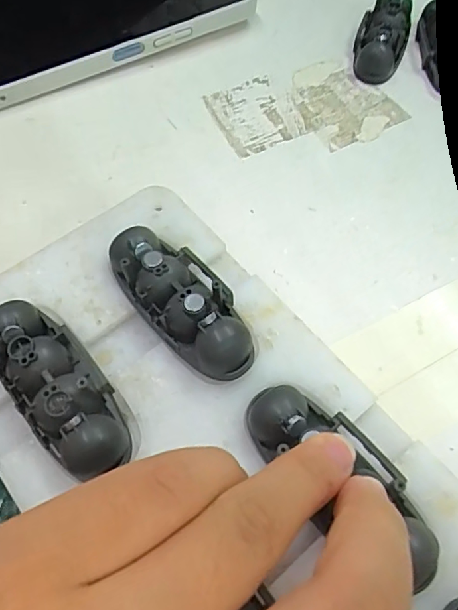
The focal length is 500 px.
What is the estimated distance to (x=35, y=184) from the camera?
0.221 m

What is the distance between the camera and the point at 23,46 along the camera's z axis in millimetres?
338

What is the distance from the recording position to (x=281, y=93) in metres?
0.243

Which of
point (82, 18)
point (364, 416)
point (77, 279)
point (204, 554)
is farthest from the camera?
point (82, 18)

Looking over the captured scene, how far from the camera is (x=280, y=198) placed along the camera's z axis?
214 mm

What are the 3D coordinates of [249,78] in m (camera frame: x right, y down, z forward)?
(0.010, -0.113, 0.247)

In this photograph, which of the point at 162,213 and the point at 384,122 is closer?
the point at 162,213

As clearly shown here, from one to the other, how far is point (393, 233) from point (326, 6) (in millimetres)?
157

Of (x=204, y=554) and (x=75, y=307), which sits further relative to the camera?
(x=75, y=307)

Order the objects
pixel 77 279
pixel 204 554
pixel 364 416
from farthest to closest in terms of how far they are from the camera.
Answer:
pixel 77 279, pixel 364 416, pixel 204 554

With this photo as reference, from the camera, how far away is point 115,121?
0.772 feet

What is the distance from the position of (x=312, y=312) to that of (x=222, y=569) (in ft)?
0.377

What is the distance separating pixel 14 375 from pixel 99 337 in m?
0.030

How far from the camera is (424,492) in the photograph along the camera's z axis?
0.141 m

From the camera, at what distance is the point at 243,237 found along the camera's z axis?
20.5 centimetres

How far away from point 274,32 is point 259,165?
92mm

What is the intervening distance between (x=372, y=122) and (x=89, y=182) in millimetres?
134

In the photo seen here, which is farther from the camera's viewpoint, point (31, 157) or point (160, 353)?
point (31, 157)

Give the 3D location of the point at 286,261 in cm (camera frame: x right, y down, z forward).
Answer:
(2.3, -1.7, 19.9)

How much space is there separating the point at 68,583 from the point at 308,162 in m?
0.189

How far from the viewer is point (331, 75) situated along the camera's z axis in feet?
0.816

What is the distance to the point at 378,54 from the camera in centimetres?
24.1

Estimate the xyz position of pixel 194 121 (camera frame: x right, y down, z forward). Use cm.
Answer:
(-1.6, -8.7, 23.5)
